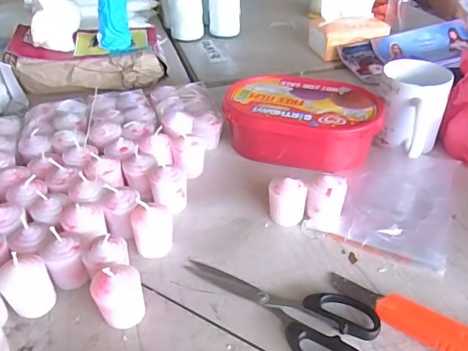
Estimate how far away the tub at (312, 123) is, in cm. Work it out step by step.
Endpoints: (221, 106), (380, 130)
Real span ~ 20.4 cm
Span in pixels = sqrt((380 - 221)**2 + (130 - 106)**2) = 161 px
Focal length ~ 450 px
Distance = focal length * real span / span in pixels = 450 * 20.4 / 161 = 57.0 cm
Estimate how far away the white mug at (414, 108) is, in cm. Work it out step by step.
Endpoints: (414, 59), (414, 158)
Real span ~ 12.0 cm
Span in pixels = 158 - 59 = 99 px
Distance = focal length * real span / span in pixels = 450 * 12.0 / 99 = 54.5 cm
